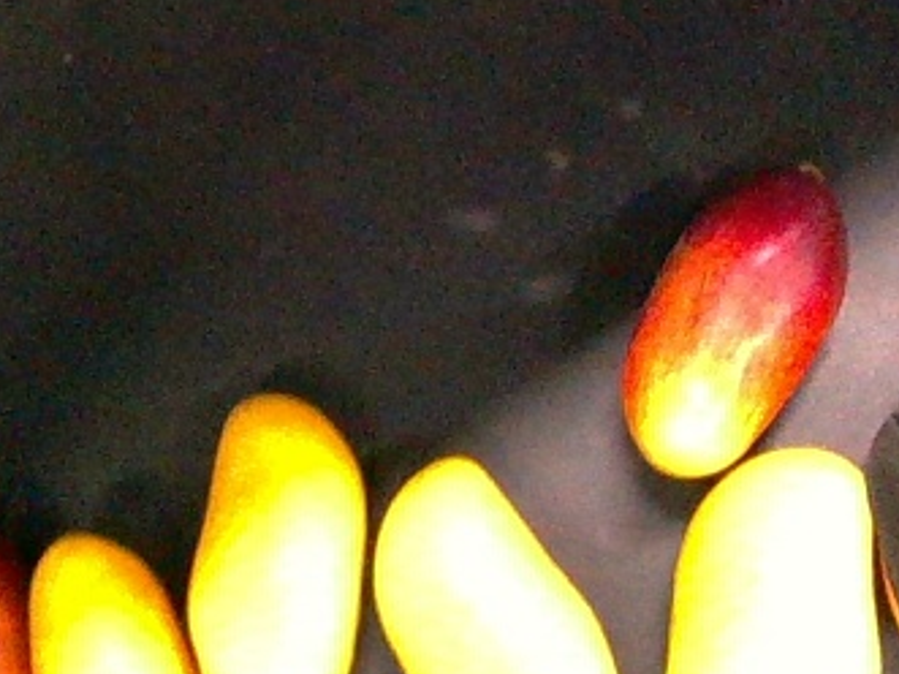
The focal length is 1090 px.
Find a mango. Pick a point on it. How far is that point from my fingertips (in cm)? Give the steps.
Where the fingertips would meet: at (419, 444), depth ~ 10.0 cm
Mango: at (737, 316), depth ~ 36.5 cm
Forward = object depth - fingertip depth = 36.5 - 10.0 = 26.5 cm
Right of the fingertips ~ 12.8 cm
Down from the fingertips ~ 1.7 cm
Distance = sqrt(forward**2 + right**2 + down**2) = sqrt(26.5**2 + 12.8**2 + 1.7**2) = 29.5 cm
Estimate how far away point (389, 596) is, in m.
0.37
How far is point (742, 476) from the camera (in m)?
0.36
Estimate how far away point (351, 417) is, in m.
0.44
